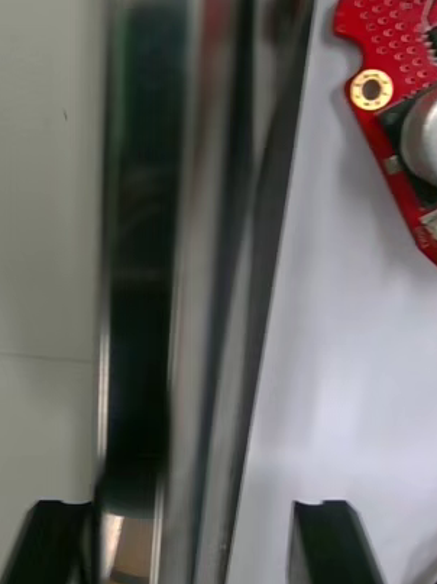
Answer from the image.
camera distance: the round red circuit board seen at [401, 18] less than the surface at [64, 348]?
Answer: Yes.
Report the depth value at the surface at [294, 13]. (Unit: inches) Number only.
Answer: 3.2
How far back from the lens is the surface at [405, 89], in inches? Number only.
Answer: 3.4
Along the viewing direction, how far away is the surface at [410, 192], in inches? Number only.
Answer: 3.5
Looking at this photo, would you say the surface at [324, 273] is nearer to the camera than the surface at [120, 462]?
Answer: No.
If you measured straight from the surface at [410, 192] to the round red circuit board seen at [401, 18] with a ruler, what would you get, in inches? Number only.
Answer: 1.0
